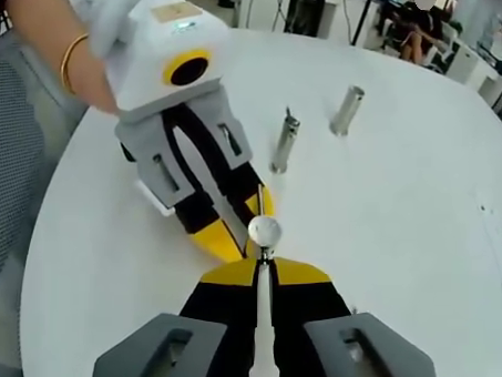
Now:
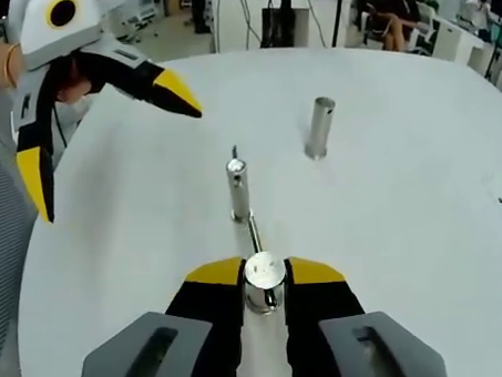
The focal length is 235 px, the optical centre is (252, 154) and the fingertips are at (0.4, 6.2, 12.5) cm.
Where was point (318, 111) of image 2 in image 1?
[350, 95]
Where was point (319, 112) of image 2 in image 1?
[351, 97]
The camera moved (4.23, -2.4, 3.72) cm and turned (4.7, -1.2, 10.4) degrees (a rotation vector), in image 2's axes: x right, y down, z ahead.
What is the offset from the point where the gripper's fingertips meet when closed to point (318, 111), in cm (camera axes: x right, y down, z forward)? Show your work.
Same point in image 1: (350, 95)
Lens distortion: too large to triangulate
Estimated depth ≈ 20.8 cm
Right of the camera ≈ 6.0 cm
Down from the camera ≈ -4.0 cm
From the fingertips = (right, down, depth) − fingertips = (6.0, -4.0, 20.8) − (0.4, 6.2, 12.5) = (5.6, -10.2, 8.3) cm
If I closed now, would that point be between the fingertips? no
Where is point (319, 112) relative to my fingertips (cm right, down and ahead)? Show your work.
Same point in image 1: (351, 97)
Lens distortion: too large to triangulate
Estimated depth ≈ 20.8 cm
Right of the camera ≈ 6.1 cm
Down from the camera ≈ -3.8 cm
From the fingertips = (right, down, depth) − fingertips = (6.1, -3.8, 20.8) − (0.4, 6.2, 12.5) = (5.7, -10.0, 8.3) cm
If I closed now, would that point be between the fingertips? no
